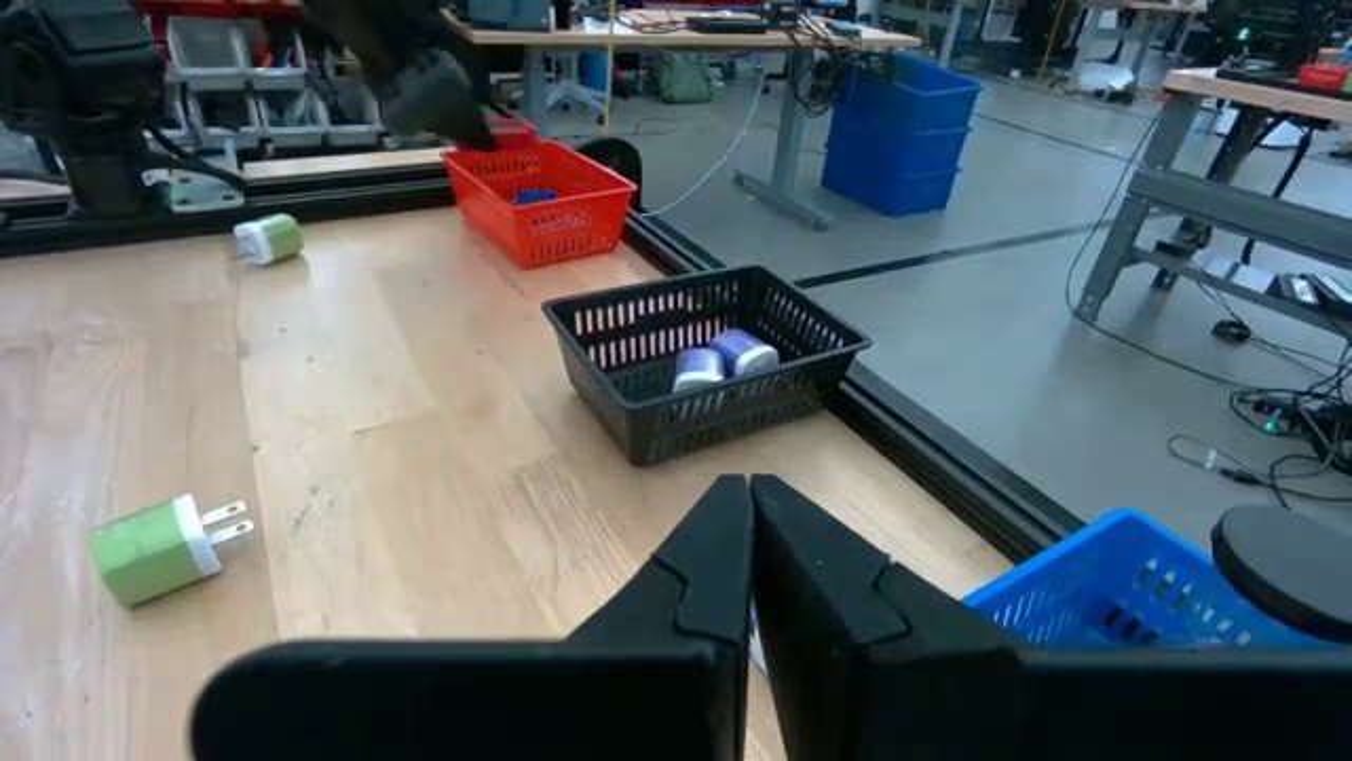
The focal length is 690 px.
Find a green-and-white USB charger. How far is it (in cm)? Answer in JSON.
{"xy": [153, 548], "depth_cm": 25.9}
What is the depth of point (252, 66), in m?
1.787
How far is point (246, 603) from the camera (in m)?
0.273
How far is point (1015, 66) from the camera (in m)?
5.321
